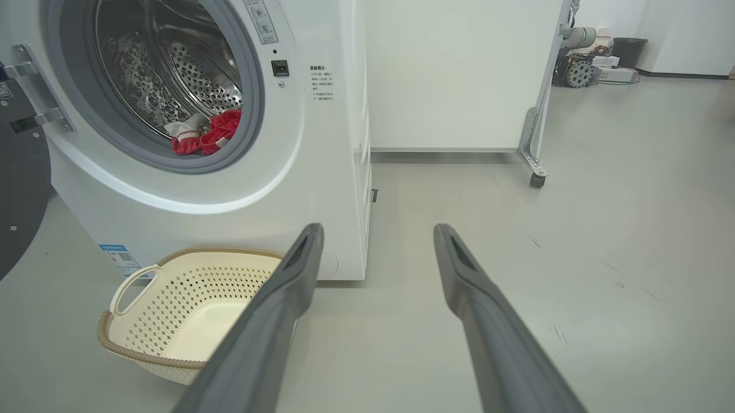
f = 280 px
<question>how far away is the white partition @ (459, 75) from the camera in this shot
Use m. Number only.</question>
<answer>0.914</answer>
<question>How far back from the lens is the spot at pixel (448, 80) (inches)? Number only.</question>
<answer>36.4</answer>
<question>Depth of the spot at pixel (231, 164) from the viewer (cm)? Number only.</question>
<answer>48.6</answer>
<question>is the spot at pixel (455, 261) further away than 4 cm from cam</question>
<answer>Yes</answer>
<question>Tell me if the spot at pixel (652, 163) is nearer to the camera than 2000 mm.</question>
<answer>Yes</answer>
